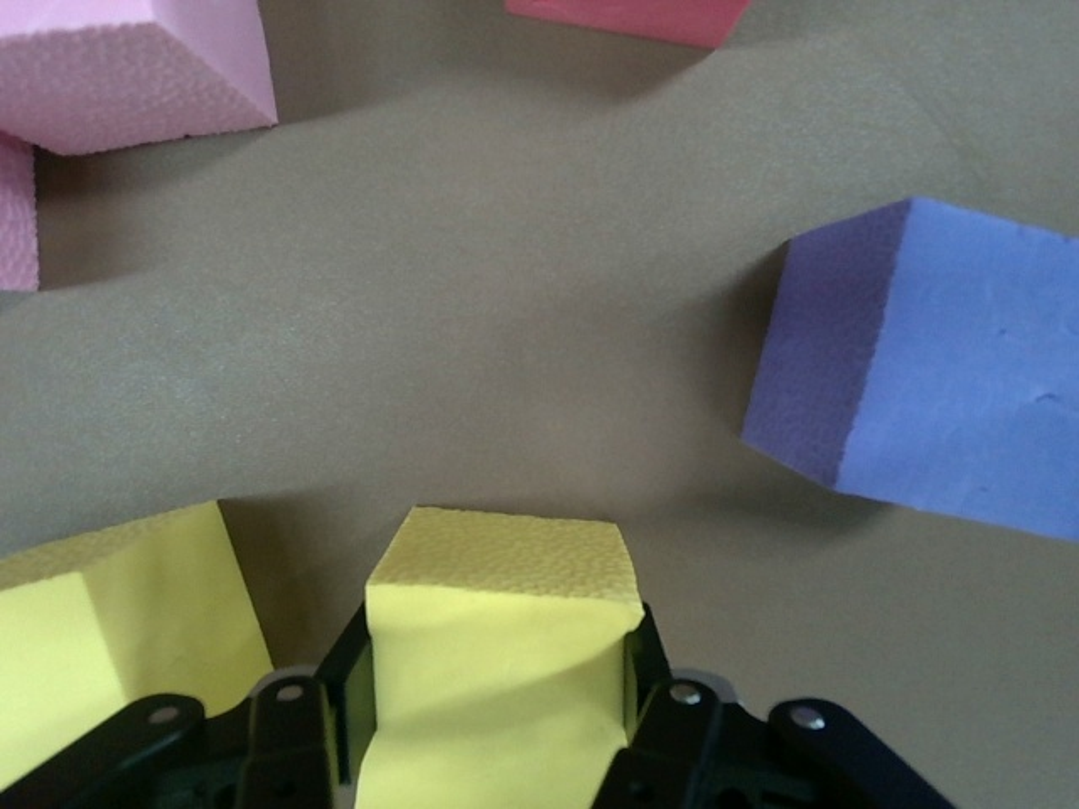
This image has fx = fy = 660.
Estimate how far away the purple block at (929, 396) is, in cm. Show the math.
Real size ≈ 5.9 cm
Edges: (906, 504), (970, 211)
Size in the image = √((970 − 906)² + (504 − 211)²) = 300 px
Distance from the camera = focal length × real size ÷ size in the image = 660 × 5.9 ÷ 300 = 13.0 cm
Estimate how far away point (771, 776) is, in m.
0.10
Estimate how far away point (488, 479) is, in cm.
19.2
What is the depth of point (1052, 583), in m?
0.20
